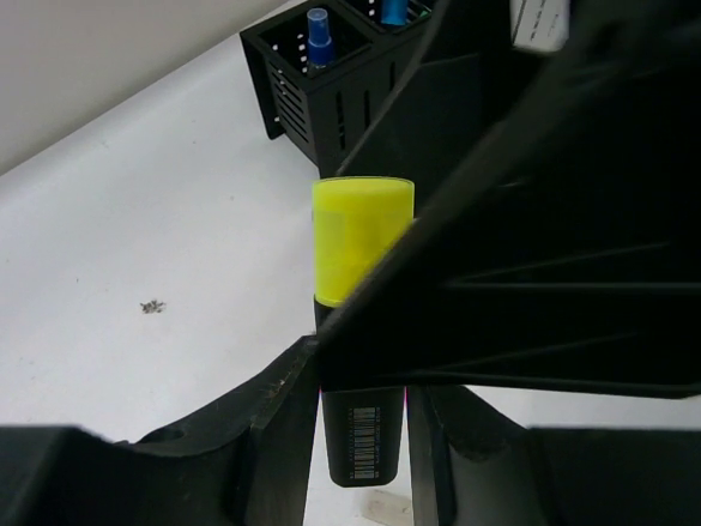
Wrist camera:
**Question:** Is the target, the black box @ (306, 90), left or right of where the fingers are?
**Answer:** Should be left.

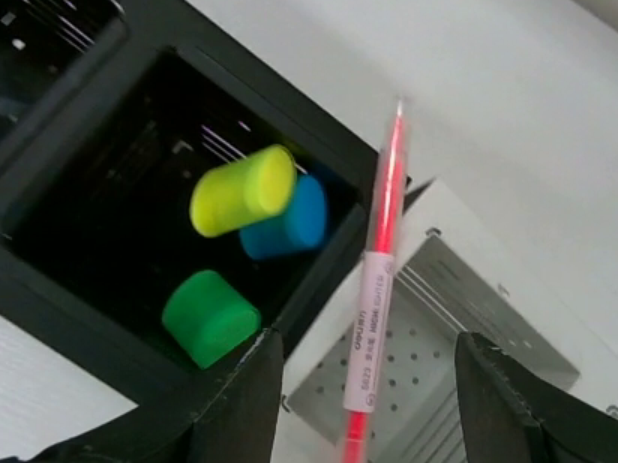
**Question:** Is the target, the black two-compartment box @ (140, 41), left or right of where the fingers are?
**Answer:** Should be left.

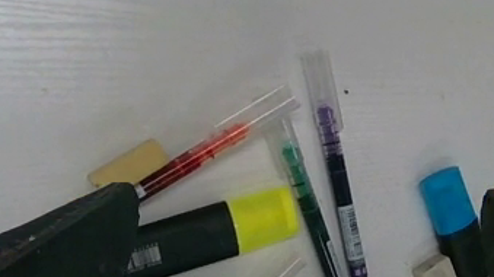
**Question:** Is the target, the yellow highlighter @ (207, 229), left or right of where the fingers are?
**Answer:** Should be left.

